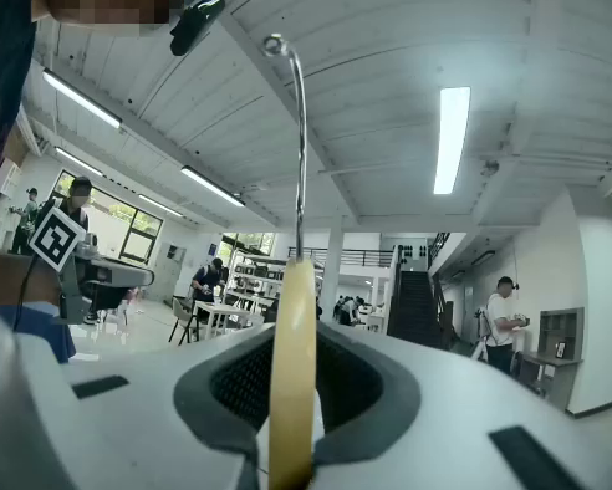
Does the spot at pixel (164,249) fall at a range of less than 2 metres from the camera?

no

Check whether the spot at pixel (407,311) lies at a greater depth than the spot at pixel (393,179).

yes

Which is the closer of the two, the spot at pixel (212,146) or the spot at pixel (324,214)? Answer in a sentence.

Between the spot at pixel (212,146) and the spot at pixel (324,214), the lens is nearest to the spot at pixel (212,146).

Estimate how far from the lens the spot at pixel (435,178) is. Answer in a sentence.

The depth at the spot at pixel (435,178) is 1.50 metres.

